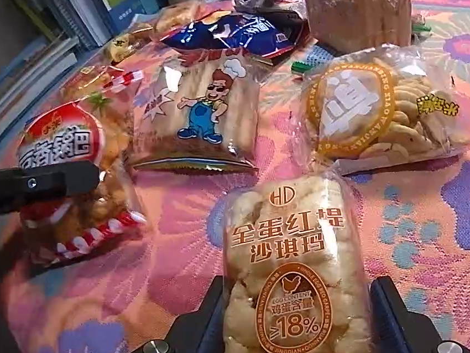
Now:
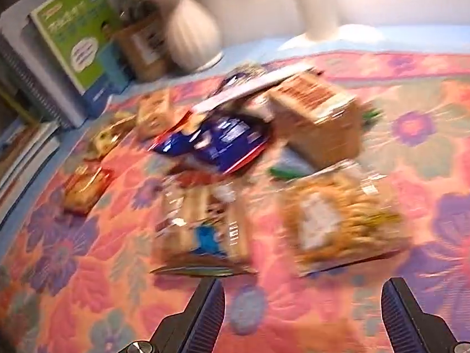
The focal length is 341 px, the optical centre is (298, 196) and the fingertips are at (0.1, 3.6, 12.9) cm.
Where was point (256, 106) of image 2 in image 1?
[289, 4]
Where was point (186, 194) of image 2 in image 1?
[187, 71]
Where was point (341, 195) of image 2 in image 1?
[380, 75]
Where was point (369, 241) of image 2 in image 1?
[412, 134]
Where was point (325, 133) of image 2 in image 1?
[366, 14]
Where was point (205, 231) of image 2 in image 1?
[201, 110]
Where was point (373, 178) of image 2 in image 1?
[423, 66]
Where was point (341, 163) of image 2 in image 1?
[384, 45]
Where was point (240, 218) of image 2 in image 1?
[248, 102]
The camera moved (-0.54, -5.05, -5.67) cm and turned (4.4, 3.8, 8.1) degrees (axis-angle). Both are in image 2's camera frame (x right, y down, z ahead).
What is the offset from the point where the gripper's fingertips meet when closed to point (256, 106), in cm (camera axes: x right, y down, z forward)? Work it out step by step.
Same point in image 1: (289, 4)
Lens distortion: too large to triangulate
Depth ≈ 32.3 cm
Right of the camera ≈ -4.1 cm
Down from the camera ≈ -8.8 cm
Offset = (right, down, depth) - fingertips = (-4.1, -8.8, 32.3) - (0.1, 3.6, 12.9) = (-4.2, -12.4, 19.4) cm
Between the fingers? no
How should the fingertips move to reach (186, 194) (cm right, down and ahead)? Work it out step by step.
Same point in image 1: (187, 71)
Lens distortion: too large to triangulate
Depth ≈ 25.3 cm
Right of the camera ≈ -8.7 cm
Down from the camera ≈ -0.2 cm
Offset = (right, down, depth) - fingertips = (-8.7, -0.2, 25.3) - (0.1, 3.6, 12.9) = (-8.8, -3.8, 12.4) cm
Between the fingers? no
